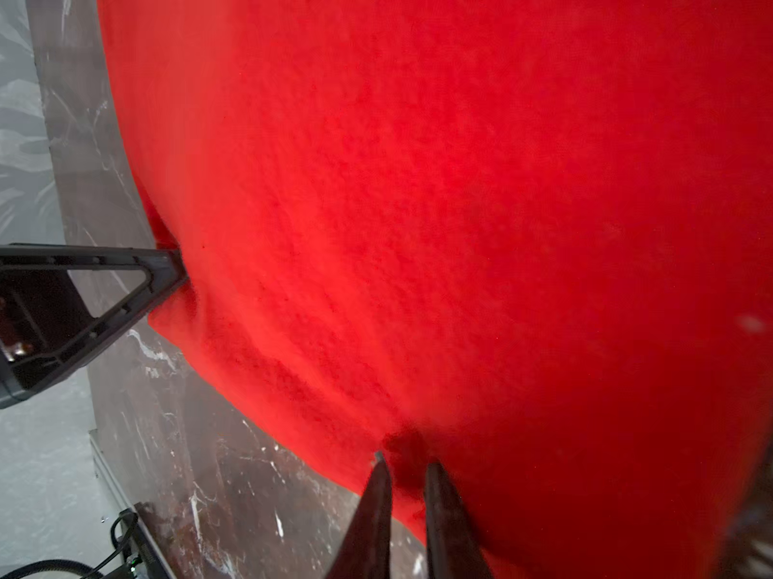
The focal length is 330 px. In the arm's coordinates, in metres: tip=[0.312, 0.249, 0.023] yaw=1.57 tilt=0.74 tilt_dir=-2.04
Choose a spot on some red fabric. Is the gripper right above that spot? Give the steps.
Red fabric: pixel (511, 220)
Going straight down, the gripper lands at: (411, 469)
Gap right in the image ≈ 0.029 m
Gap up in the image ≈ 0.067 m
Image right, in the arm's axes = (cos(yaw), sin(yaw)) = (cos(1.57), sin(1.57)) = (0.001, 1.000)
Image up, in the arm's axes = (-sin(yaw), cos(yaw)) = (-1.000, 0.001)
Move = gap right × image right + gap up × image up = 0.029 × (0.001, 1.000) + 0.067 × (-1.000, 0.001) = (-0.067, 0.029) m
New position = tip + move = (0.312, 0.249) + (-0.067, 0.029) = (0.245, 0.278) m
Length of the move = √((-0.067)² + 0.029²) = 0.073 m
Lined up (within 0.02 m)? 0.073 ≥ 0.02, so no
